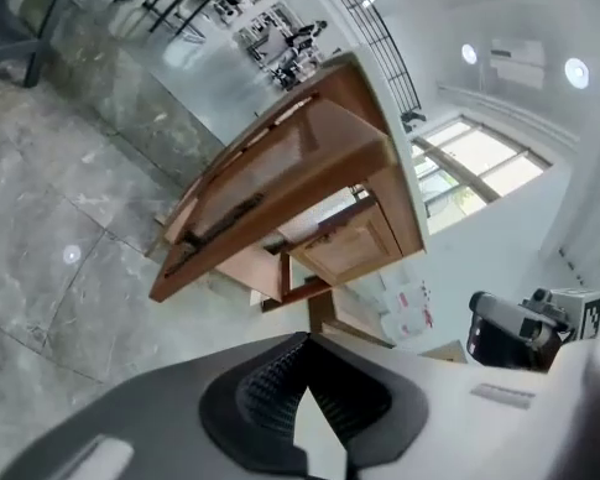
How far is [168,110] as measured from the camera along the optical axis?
55.2 cm

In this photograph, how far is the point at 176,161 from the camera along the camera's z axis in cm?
70.5

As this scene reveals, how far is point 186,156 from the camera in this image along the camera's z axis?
69.6 centimetres

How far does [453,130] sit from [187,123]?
6.36 meters

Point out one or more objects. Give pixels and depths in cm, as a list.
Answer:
- cabinet door (360, 241): 51.3 cm

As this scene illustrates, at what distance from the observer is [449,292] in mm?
2149

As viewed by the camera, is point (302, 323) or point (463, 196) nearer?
point (302, 323)

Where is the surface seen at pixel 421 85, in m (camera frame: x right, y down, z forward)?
(3.768, -4.901, 4.286)

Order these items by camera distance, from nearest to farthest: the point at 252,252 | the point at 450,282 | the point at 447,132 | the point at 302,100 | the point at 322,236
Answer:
1. the point at 302,100
2. the point at 322,236
3. the point at 252,252
4. the point at 450,282
5. the point at 447,132

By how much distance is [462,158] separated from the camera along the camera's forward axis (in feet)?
11.01

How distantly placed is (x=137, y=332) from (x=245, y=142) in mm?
558

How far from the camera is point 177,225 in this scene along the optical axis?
1.761 feet

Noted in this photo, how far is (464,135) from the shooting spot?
3608 millimetres

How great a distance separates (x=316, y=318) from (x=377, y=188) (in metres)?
0.95

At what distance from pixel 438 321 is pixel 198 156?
304.3 centimetres

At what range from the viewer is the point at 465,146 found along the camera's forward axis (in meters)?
3.44

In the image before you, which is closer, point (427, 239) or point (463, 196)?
point (427, 239)

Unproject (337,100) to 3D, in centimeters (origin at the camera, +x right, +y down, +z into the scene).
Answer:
(5.8, -22.4, 25.8)
